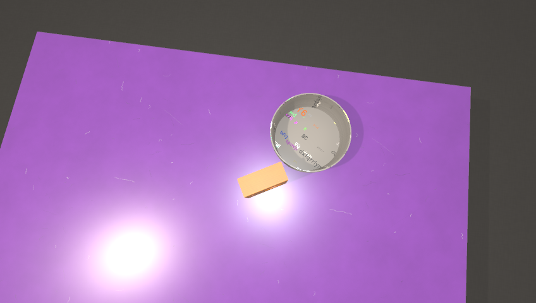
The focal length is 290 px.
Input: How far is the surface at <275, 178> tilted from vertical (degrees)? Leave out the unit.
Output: 90
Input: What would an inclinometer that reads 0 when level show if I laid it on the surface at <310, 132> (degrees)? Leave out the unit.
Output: 0
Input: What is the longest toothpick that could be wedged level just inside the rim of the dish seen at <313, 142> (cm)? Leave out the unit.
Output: 12
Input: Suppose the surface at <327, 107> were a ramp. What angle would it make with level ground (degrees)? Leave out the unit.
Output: 80
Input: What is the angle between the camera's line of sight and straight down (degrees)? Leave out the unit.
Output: 10
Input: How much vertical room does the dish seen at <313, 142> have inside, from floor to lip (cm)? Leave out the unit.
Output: 5
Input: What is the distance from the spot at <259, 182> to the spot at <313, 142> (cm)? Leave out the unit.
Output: 13
